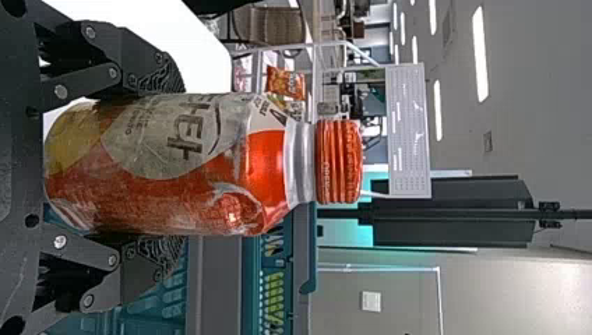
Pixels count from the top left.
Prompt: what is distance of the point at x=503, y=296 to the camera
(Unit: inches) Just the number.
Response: 75.8

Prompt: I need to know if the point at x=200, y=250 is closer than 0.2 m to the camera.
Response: No.

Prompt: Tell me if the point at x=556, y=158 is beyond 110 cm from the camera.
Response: Yes.

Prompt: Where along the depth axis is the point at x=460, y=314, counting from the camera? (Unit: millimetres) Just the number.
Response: 1971

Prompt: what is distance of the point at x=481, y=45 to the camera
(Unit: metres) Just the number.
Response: 4.100

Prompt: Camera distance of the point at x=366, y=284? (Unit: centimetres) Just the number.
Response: 212.8

